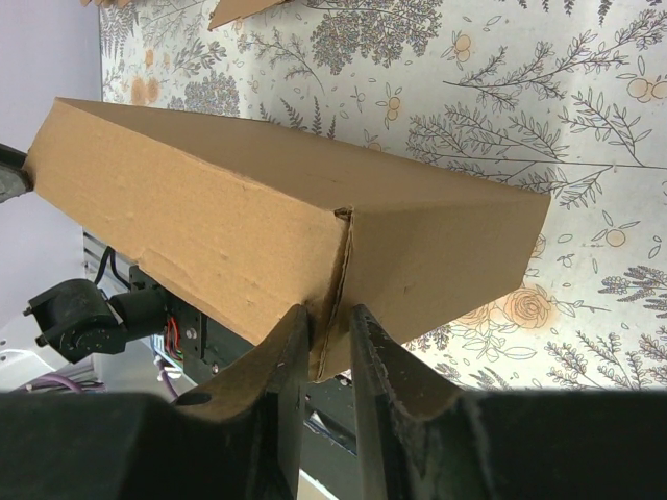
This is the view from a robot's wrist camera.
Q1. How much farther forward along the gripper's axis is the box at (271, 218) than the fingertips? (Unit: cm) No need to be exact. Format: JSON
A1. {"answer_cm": 2}

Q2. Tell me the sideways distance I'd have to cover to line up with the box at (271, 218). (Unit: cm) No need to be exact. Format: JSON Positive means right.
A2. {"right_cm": -2}

